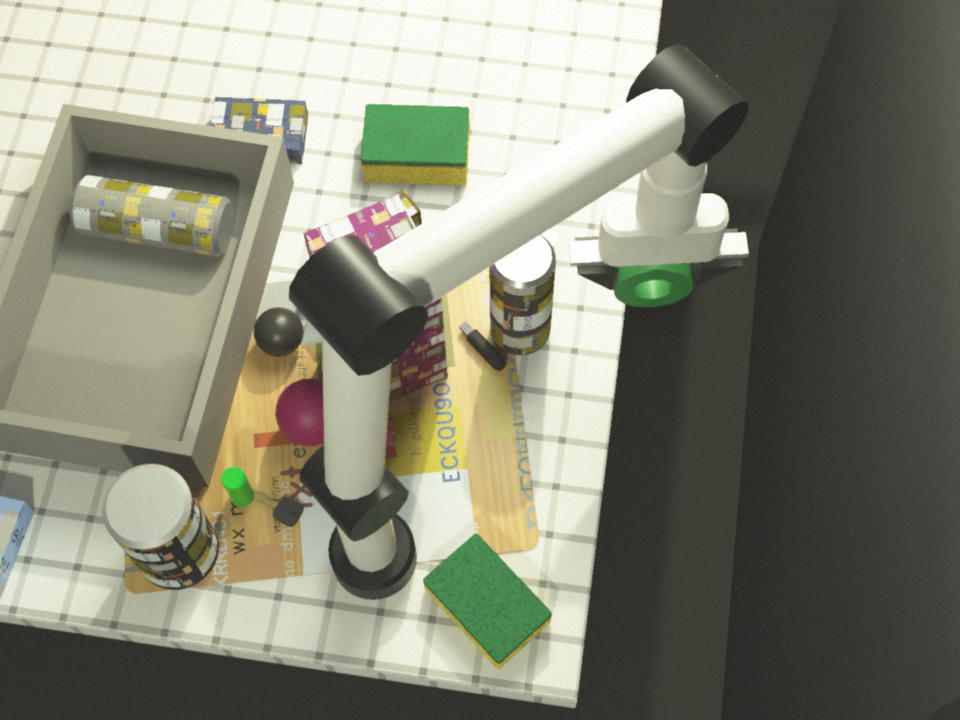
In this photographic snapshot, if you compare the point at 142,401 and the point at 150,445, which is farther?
the point at 142,401

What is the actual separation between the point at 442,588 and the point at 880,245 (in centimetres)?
51.3

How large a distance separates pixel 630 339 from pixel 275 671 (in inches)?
28.73

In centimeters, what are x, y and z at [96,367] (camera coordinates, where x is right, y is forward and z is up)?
(-33.1, 121.6, -0.6)

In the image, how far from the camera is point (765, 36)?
2418 mm

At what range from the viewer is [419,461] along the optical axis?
1180mm

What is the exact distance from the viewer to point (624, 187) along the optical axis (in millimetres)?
1290

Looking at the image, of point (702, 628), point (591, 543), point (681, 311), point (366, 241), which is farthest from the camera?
point (681, 311)

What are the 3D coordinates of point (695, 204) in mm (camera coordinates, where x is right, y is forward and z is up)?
(149, 972, 107)

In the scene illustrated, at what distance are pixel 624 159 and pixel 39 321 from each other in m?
0.621

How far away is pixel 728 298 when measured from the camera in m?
2.211

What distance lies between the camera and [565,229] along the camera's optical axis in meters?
1.272

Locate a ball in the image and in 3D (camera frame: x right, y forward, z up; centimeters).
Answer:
(302,412), at (-14.4, 114.1, -4.2)

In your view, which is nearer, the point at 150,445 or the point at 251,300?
the point at 150,445

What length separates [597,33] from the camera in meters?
1.362

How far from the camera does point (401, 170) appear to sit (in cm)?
127.1

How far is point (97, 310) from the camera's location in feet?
4.066

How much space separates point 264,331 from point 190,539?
20.7 centimetres
